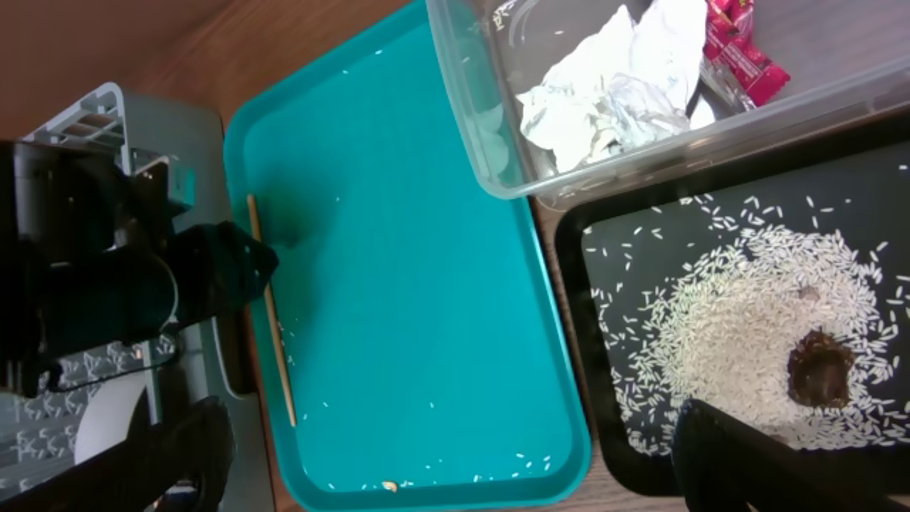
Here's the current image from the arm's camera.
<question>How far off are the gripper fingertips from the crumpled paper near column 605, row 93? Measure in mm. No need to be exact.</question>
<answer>I'd put it at 256 millimeters.</answer>
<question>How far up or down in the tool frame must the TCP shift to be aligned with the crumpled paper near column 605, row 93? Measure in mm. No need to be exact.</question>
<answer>You'd move 43 millimeters up.</answer>
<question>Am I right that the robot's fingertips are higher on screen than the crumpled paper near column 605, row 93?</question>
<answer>No.</answer>
